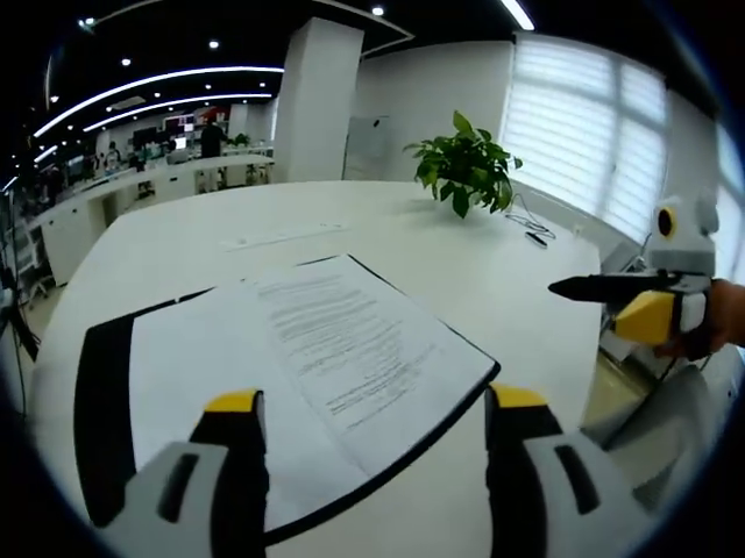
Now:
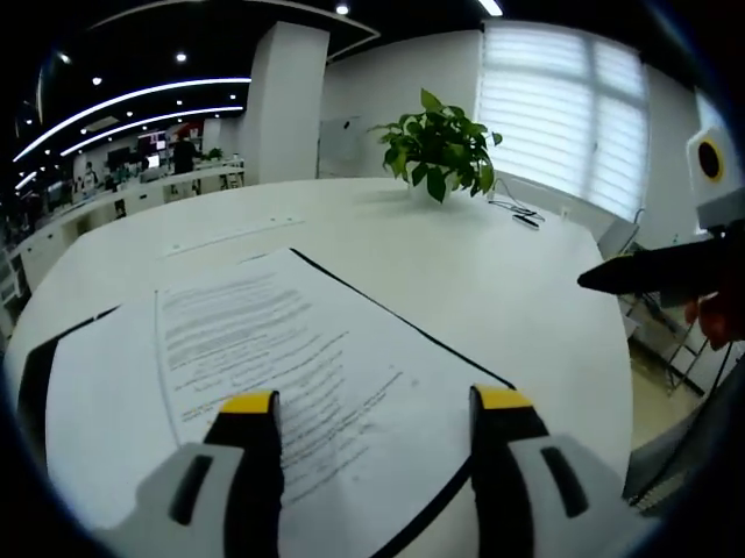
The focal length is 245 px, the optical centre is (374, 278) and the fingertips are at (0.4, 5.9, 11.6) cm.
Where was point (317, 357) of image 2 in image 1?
[383, 334]
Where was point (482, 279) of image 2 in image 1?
[491, 291]
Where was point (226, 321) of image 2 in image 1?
[315, 309]
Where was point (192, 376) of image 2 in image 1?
[301, 345]
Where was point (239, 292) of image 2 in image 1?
[319, 288]
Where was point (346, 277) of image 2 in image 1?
[393, 282]
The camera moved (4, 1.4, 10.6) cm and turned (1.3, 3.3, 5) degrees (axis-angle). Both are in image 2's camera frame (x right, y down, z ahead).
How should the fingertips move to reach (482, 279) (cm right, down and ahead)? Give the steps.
In image 1: (491, 291)
Lens distortion: small
With the camera's turn undone = (491, 291) rotated by (-1.3, -3.3, -5) degrees = (475, 287)
Parallax in y = 287 - 279 = 8 px, too small to triangulate
Estimated depth ≈ 30.4 cm
Right of the camera ≈ 14.4 cm
Down from the camera ≈ 0.2 cm
From the fingertips = (right, down, depth) - fingertips = (14.4, 0.2, 30.4) - (0.4, 5.9, 11.6) = (14.0, -5.7, 18.8) cm
Would closing now pinch that exact spot? no
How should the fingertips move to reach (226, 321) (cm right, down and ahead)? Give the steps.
In image 1: (315, 309)
Lens distortion: too large to triangulate
Estimated depth ≈ 17.3 cm
Right of the camera ≈ -12.2 cm
Down from the camera ≈ 3.5 cm
From the fingertips = (right, down, depth) - fingertips = (-12.2, 3.5, 17.3) - (0.4, 5.9, 11.6) = (-12.6, -2.4, 5.7) cm
Would closing now pinch that exact spot? no
